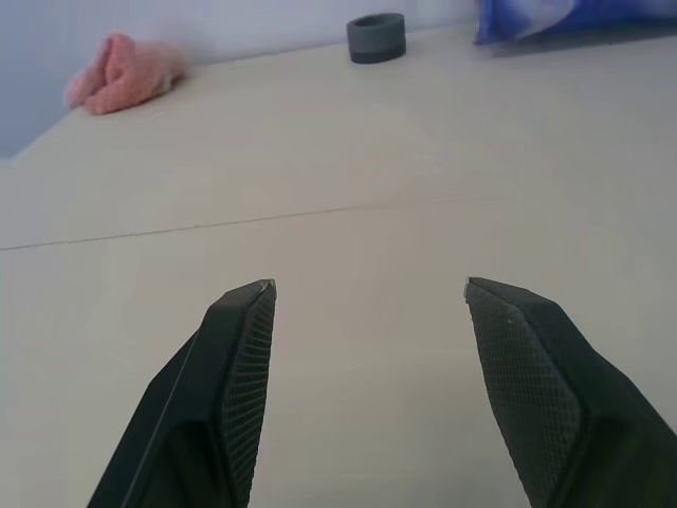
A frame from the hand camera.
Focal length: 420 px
(1) distance from camera to point [259, 398]?
Solution: Roughly 8.1cm from the viewpoint.
(2) How far is point [111, 59] away from point [482, 356]?
Solution: 56.4cm or so.
(3) the depth at point [222, 445]?
Solution: That's 6.2cm.
(4) Work out how far point [482, 356] is from the camera's viewpoint.
Solution: Estimated at 9.2cm.
(5) point [111, 59] further from lens than point [226, 339]
(Y/N)
Solution: Y
